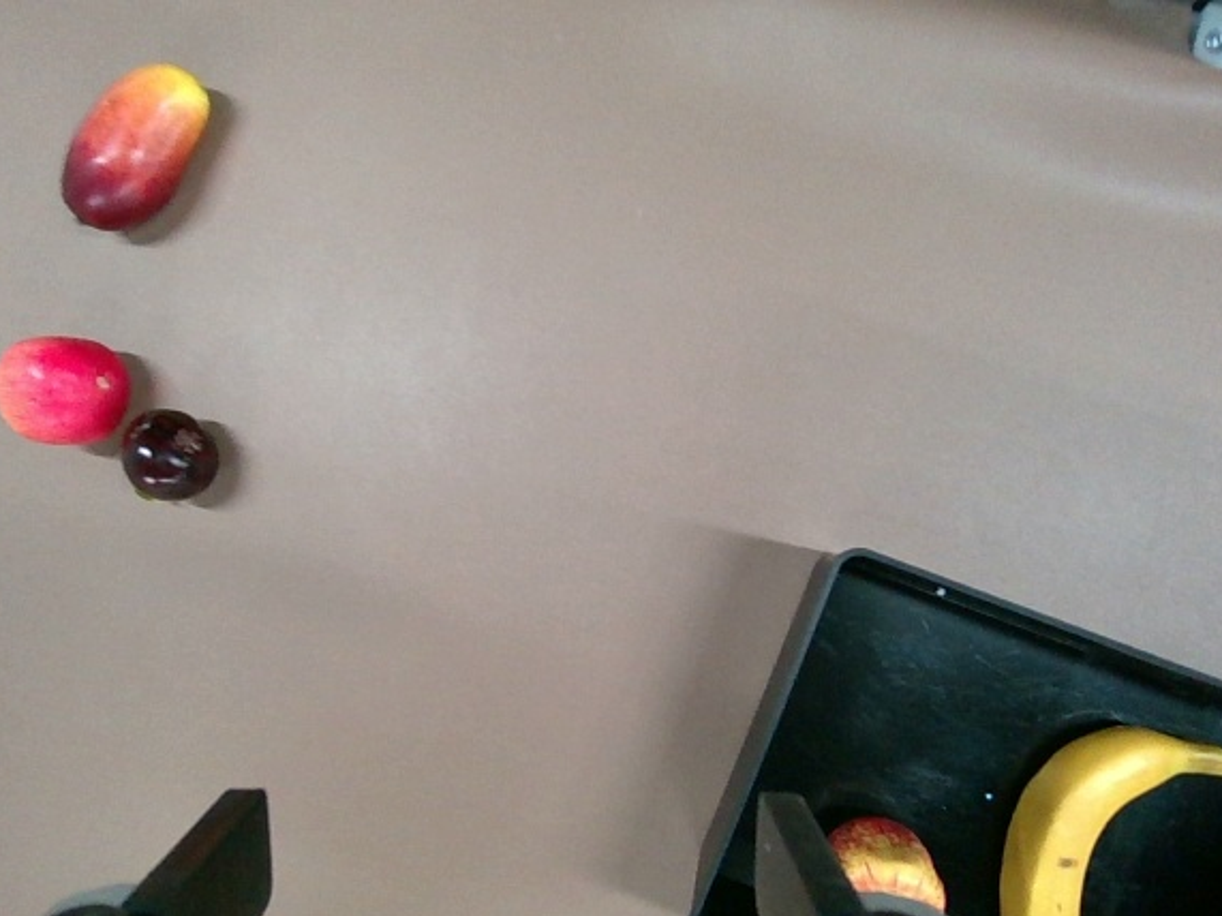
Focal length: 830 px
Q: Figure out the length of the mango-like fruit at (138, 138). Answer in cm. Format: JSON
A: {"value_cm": 11.7}
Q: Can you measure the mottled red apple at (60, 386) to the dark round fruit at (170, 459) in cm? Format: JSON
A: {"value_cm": 8.3}
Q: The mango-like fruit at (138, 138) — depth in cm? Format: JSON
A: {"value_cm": 53.0}
